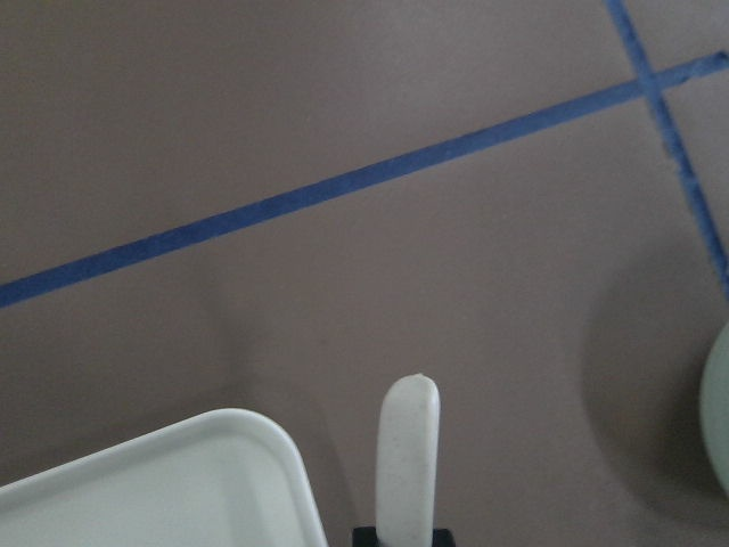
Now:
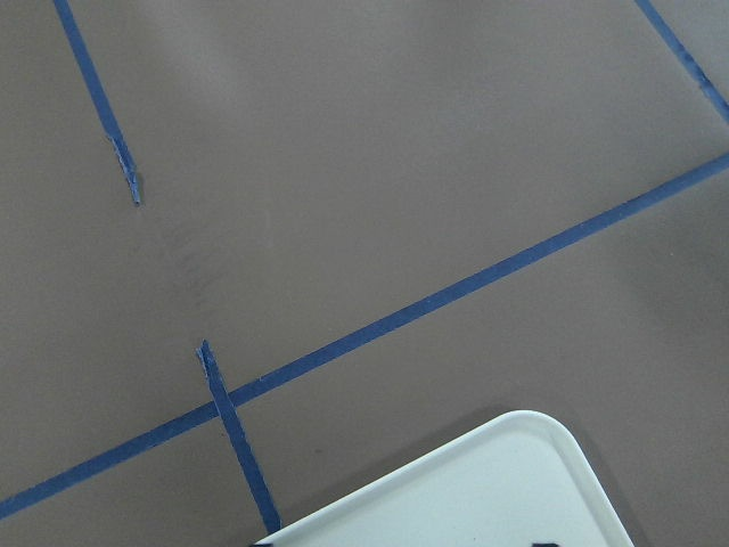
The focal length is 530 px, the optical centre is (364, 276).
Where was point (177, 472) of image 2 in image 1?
out of view
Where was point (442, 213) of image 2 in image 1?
[129, 151]
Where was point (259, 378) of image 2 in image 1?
out of view
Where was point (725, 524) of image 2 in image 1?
out of view
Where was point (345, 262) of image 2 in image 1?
out of view
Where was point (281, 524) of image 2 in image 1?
out of view
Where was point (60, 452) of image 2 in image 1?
out of view
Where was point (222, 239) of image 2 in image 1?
out of view
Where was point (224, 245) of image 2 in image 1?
out of view
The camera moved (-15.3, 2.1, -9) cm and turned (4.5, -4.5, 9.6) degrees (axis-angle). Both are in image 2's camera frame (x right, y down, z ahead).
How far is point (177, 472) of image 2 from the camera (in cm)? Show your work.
In image 1: out of view, so can't triangulate
Depth by eye ≈ 31.7 cm
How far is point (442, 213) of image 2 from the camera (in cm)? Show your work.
In image 1: (129, 151)
Lens distortion: small
Without the rotation = (129, 151) rotated by (-4.5, 4.5, -9.6) degrees = (166, 233)
Parallax in x = 166 − 442 = -276 px
Pixels from centre = 166 − 364 = -198 px
Depth = (focal length × move right − pixels from centre × move ahead) / parallax = (530 × (-15.3) − (-198) × (-9)) / (-276) = (-8109 − 1782) / (-276) = -9891 / (-276) = 35.8 cm
